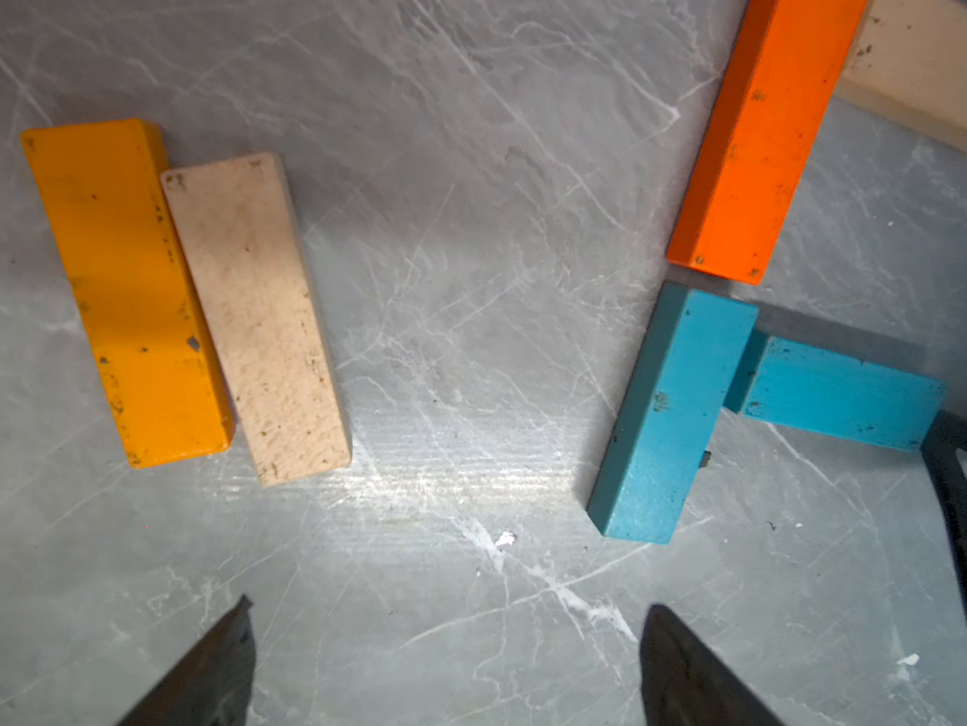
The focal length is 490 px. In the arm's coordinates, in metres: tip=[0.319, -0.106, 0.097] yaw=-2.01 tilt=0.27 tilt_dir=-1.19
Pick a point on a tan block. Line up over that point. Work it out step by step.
Tan block: pixel (255, 320)
Going straight down, the gripper lands at: (407, 442)
Gap right in the image ≈ -0.044 m
Gap up in the image ≈ 0.046 m
Image right, in the arm's axes = (cos(yaw), sin(yaw)) = (cos(-2.01), sin(-2.01)) = (-0.425, -0.905)
Image up, in the arm's axes = (-sin(yaw), cos(yaw)) = (0.905, -0.425)
Move = gap right × image right + gap up × image up = -0.044 × (-0.425, -0.905) + 0.046 × (0.905, -0.425) = (0.060, 0.020) m
New position = tip + move = (0.319, -0.106) + (0.060, 0.020) = (0.379, -0.086) m
Distance to move = √(0.060² + 0.020²) = 0.063 m
Lined up already (within 0.02 m)? 0.063 ≥ 0.02, so no
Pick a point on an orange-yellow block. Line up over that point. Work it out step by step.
Orange-yellow block: pixel (125, 293)
Going straight down, the gripper lands at: (407, 442)
Gap right in the image ≈ -0.076 m
Gap up in the image ≈ 0.054 m
Image right, in the arm's axes = (cos(yaw), sin(yaw)) = (cos(-2.01), sin(-2.01)) = (-0.425, -0.905)
Image up, in the arm's axes = (-sin(yaw), cos(yaw)) = (0.905, -0.425)
Move = gap right × image right + gap up × image up = -0.076 × (-0.425, -0.905) + 0.054 × (0.905, -0.425) = (0.081, 0.046) m
New position = tip + move = (0.319, -0.106) + (0.081, 0.046) = (0.400, -0.060) m
Distance to move = √(0.081² + 0.046²) = 0.093 m
Lined up already (within 0.02 m)? 0.093 ≥ 0.02, so no
